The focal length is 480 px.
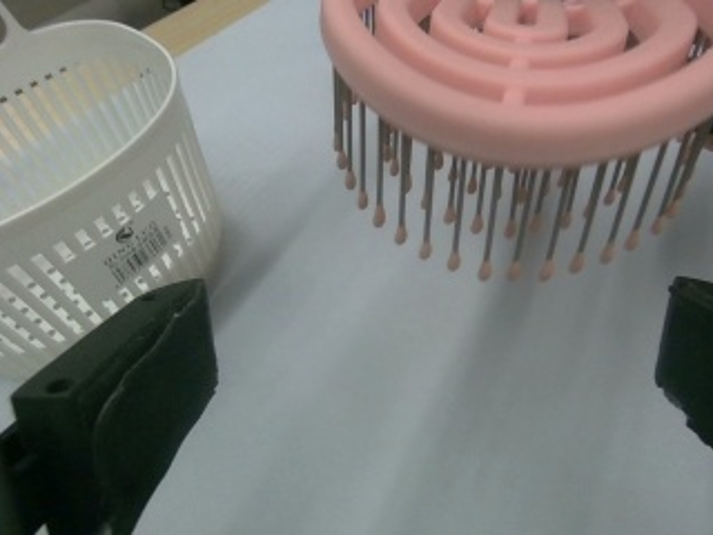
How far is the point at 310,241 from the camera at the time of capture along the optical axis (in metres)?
0.29

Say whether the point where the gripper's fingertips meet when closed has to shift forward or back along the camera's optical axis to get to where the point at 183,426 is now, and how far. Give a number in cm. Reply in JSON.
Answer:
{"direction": "back", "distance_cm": 3.2}

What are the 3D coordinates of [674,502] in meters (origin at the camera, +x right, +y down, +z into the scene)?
(0.133, 0.098, 0.193)

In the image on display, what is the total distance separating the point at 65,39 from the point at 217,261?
132 mm

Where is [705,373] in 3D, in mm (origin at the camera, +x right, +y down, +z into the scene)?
(57, 17, 75)

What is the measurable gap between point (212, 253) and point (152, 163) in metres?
0.08

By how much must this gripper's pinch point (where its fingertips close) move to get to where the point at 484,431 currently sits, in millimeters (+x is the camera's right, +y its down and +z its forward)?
(41, 67, 103)

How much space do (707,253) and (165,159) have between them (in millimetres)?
296

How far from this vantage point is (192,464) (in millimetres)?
212

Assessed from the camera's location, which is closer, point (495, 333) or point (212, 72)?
point (495, 333)

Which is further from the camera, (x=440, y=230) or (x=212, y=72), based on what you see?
(x=212, y=72)

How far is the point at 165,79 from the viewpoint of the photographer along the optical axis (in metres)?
0.23

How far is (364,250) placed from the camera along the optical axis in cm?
28.1

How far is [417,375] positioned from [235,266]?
12.1 cm

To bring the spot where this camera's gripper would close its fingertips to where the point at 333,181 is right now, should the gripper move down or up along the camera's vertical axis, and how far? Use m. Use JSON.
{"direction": "up", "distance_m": 0.062}

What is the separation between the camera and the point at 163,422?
7.4 cm

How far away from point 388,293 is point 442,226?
59 millimetres

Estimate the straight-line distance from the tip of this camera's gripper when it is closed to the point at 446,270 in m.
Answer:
0.16

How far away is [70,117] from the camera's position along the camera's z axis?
0.879ft

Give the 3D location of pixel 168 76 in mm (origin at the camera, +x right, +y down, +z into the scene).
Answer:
(-88, -89, 230)

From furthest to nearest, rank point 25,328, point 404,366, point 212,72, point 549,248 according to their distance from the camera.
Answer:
point 212,72
point 549,248
point 404,366
point 25,328

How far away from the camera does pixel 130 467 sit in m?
0.07

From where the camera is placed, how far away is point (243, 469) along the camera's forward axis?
0.21 metres

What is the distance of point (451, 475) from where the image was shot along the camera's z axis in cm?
20.3

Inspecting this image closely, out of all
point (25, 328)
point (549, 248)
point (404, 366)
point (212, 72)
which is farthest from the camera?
point (212, 72)

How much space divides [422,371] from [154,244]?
13.7 cm

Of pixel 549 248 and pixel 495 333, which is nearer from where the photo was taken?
pixel 495 333
